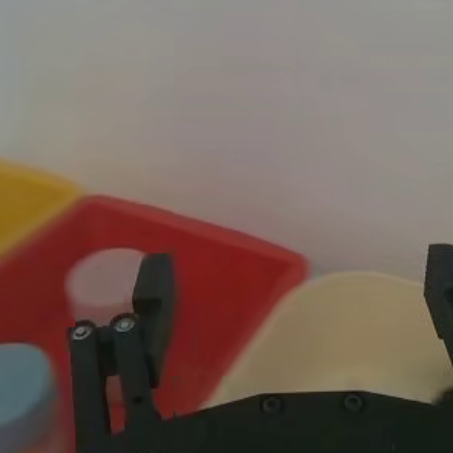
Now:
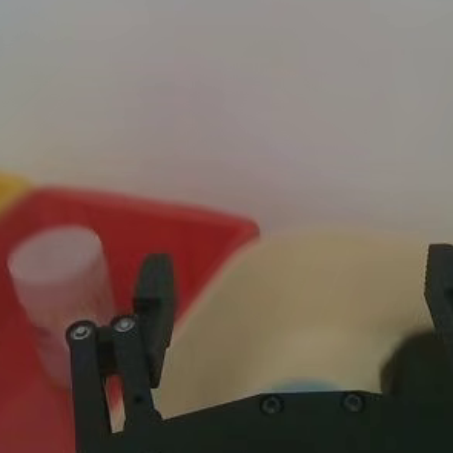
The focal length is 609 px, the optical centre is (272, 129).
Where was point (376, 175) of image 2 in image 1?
[430, 217]
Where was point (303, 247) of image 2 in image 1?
[354, 291]
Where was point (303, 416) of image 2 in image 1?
on the gripper
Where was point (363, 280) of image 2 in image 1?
[411, 328]
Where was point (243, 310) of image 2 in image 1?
[291, 350]
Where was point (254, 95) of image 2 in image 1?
[312, 126]
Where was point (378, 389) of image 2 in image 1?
hidden
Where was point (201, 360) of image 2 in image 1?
hidden
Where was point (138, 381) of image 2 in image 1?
on the gripper
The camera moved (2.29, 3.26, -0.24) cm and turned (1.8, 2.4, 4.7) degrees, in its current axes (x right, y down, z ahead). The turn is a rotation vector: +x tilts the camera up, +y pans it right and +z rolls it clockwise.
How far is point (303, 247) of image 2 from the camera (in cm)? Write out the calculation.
Match in image 1: (354, 291)
Lens distortion: small
Without the rotation = (354, 291) rotated by (-1.8, -2.4, -4.7) degrees = (343, 304)
Parallax in y = 304 - 247 = 57 px
Pixels from centre = 304 - 129 = 175 px
Depth = (focal length * move down - pixels from centre * move ahead) / parallax = (609 * 3.26 - 175 * (-0.24)) / 57 = (1985.34 - (-42)) / 57 = 2027.34 / 57 = 35.6 cm
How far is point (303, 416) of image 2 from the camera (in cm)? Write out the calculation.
Match in image 1: it moves with the camera, so can't triangulate
Depth: about 10.8 cm
